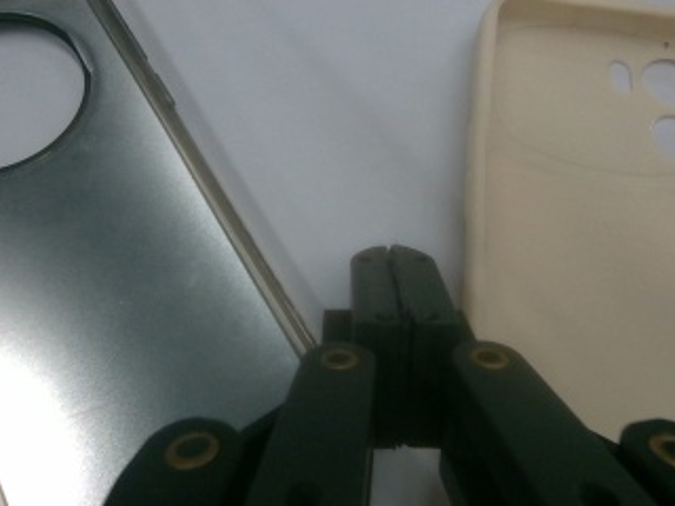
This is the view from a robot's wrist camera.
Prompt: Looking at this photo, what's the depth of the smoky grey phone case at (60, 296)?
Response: Approximately 4.5 in.

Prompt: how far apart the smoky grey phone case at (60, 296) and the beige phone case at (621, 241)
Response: It comes to 5.7 in.

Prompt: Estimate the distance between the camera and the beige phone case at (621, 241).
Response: About 4.7 in.

